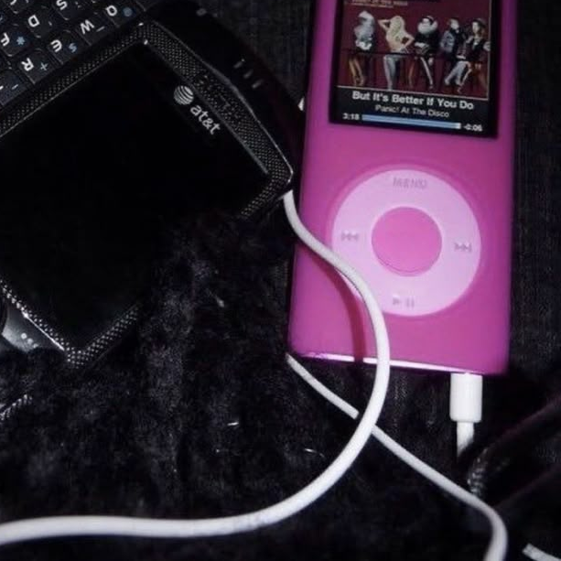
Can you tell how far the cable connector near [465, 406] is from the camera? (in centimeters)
29

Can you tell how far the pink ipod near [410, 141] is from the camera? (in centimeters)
30

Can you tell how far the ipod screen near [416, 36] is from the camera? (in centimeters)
31

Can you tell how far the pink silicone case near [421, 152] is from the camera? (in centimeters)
30

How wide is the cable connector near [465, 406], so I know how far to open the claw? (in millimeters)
6

